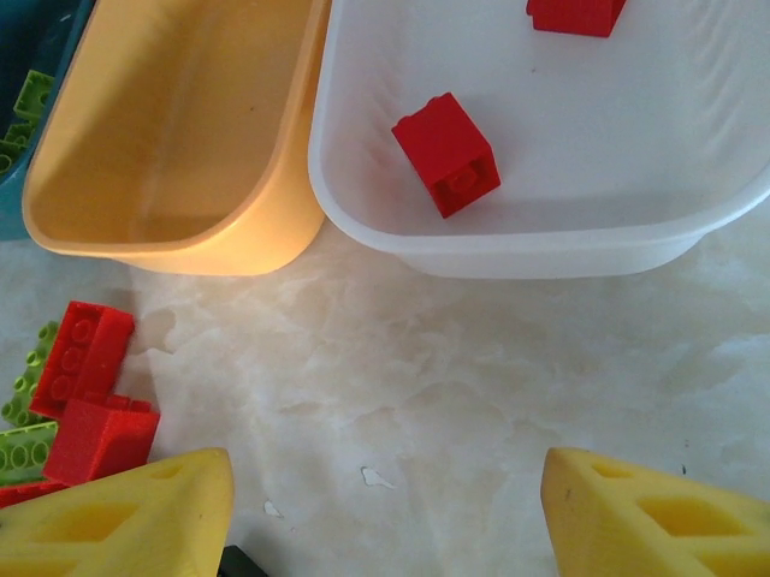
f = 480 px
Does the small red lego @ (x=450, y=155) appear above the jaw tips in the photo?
Yes.
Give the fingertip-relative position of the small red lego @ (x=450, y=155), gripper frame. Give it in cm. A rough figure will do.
3 centimeters right, 4 centimeters up and 14 centimeters forward, gripper frame.
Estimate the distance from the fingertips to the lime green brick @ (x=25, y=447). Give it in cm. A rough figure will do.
About 26 centimeters from the lime green brick @ (x=25, y=447).
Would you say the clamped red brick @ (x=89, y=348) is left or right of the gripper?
Going by the photo, left.
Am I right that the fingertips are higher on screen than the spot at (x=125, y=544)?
Yes.
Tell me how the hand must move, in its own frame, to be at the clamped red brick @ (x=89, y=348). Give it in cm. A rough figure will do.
The TCP reaches the clamped red brick @ (x=89, y=348) after a tool-frame translation of 16 centimeters left, 7 centimeters down and 15 centimeters forward.
